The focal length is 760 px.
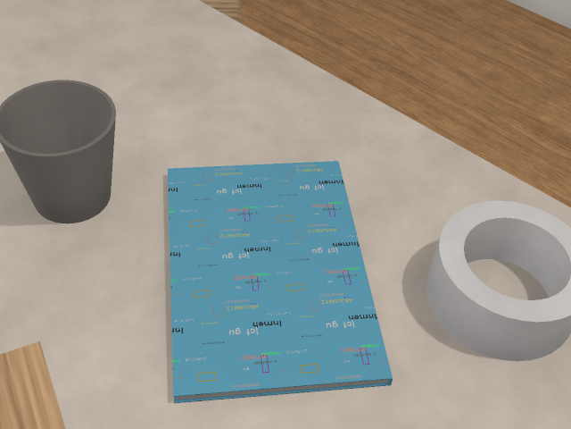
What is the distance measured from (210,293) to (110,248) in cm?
9.4

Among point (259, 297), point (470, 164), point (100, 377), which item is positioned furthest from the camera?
point (470, 164)

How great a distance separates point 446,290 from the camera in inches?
20.89

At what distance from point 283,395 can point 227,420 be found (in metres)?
0.041

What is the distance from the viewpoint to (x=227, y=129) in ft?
2.256

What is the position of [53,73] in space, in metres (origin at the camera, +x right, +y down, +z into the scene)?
(-0.223, -0.135, 0.729)

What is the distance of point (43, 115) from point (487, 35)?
210.8 cm

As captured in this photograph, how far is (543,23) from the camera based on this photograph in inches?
99.48

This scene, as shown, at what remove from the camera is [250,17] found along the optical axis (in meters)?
2.455

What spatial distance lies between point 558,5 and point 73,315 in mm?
2351

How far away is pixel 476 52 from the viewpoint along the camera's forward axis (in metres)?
2.391

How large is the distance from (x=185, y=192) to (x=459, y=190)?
23.3 cm

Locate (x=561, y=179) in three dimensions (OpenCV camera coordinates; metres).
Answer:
(0.734, -0.094, 2.010)

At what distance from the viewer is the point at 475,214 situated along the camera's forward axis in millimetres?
564

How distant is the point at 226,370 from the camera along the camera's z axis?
0.506m

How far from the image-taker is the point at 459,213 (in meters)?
0.564

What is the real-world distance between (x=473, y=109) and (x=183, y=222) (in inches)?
68.63

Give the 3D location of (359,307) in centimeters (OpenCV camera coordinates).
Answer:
(5.3, 6.7, 54.8)

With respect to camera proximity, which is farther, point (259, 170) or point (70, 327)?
point (259, 170)

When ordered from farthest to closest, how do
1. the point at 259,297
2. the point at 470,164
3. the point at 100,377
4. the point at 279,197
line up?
the point at 470,164 → the point at 279,197 → the point at 259,297 → the point at 100,377

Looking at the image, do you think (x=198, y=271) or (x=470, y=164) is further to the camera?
(x=470, y=164)

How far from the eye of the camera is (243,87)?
73.1cm

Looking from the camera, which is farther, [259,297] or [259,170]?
[259,170]
